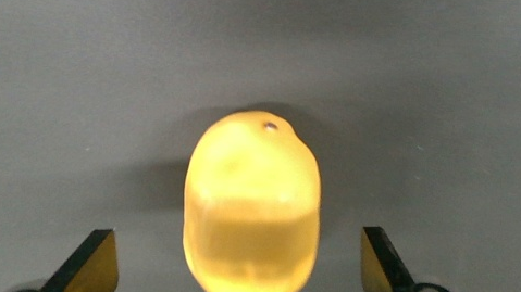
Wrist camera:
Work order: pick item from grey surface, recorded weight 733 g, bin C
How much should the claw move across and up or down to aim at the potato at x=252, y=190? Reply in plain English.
The move is 0.5 centimeters to the right and 2.8 centimeters up.
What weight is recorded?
733 g
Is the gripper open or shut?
Open
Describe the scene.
A smooth, rounded yellow-orange object, resembling a potato or a mango, lies on a plain dark grey surface. It has a small dark spot near its top end. The black tips of a gripper, with orange-brown inner faces, show at the lower left and lower right.
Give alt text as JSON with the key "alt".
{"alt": "A rounded yellow-orange object on a dark grey surface, with two gripper tips at the bottom of the view"}
